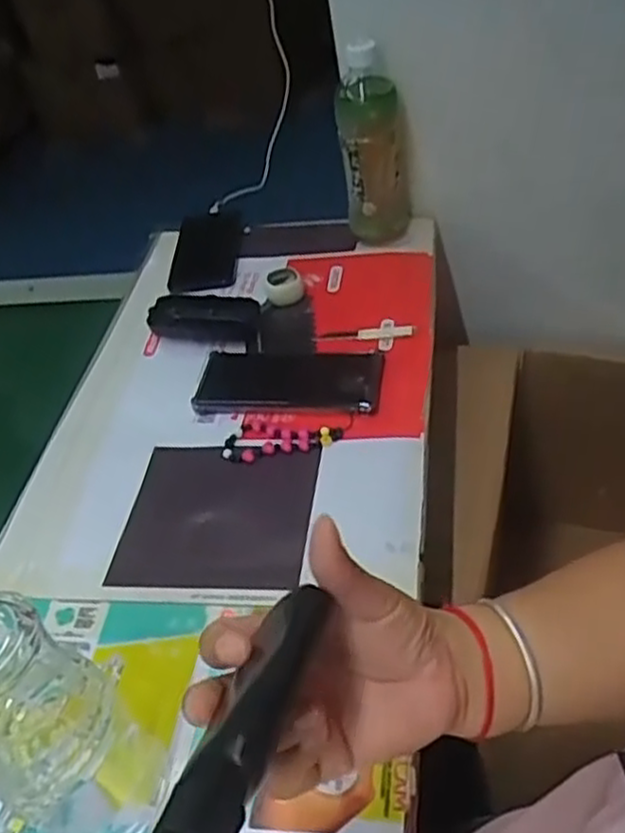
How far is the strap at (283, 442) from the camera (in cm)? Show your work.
Edge pixels: (221, 452), (345, 428)
Real size across the view ≈ 10.5 cm
Size in the image = √((345 − 221)² + (452 − 428)²) = 126 px
Focal length ≈ 750 px
Distance = focal length × real size / size in the image = 750 × 10.5 / 126 = 62.5 cm
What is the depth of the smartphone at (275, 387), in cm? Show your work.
Edge pixels: (198, 383), (381, 383)
Real size across the view ≈ 16.5 cm
Size in the image = 381 − 198 = 183 px
Distance = focal length × real size / size in the image = 750 × 16.5 / 183 = 67.6 cm
